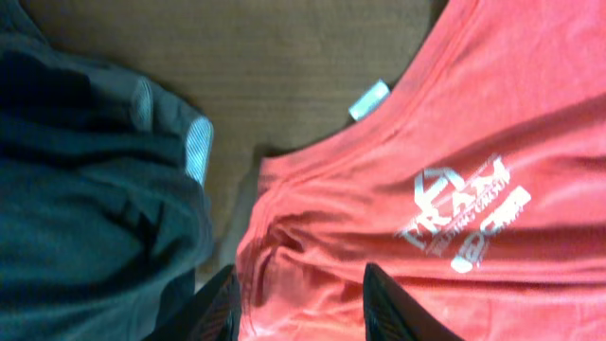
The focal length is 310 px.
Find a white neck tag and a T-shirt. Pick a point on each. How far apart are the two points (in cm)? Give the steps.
White neck tag: pixel (368, 99), depth ~ 23.7 cm
T-shirt: pixel (454, 113), depth ~ 23.6 cm
Difference in the image plane ~ 6.7 cm
Depth difference = 23.7 - 23.6 = 0.1 cm
Total distance = sqrt(difference in the image plane**2 + depth difference**2) = sqrt(6.7**2 + 0.1**2) = 6.7 cm
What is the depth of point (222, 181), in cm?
25.2
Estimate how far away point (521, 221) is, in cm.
24.8
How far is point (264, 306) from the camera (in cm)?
25.4
